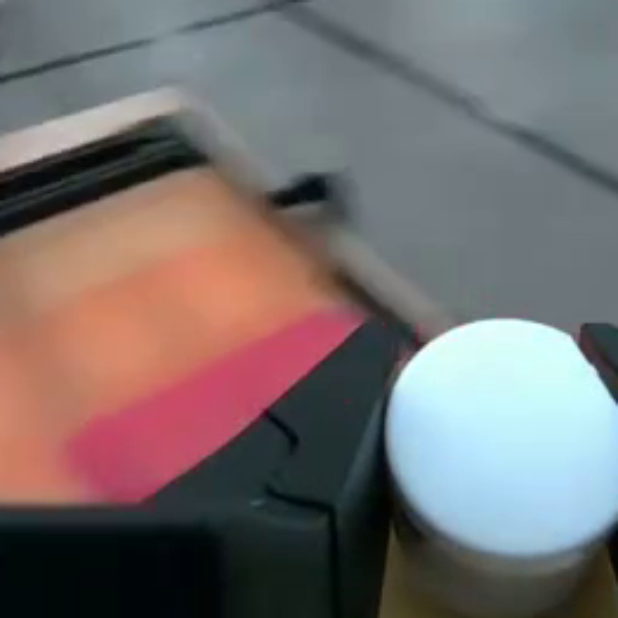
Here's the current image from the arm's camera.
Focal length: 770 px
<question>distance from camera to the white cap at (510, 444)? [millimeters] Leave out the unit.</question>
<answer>76</answer>
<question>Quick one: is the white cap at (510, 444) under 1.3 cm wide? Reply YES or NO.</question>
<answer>NO.</answer>
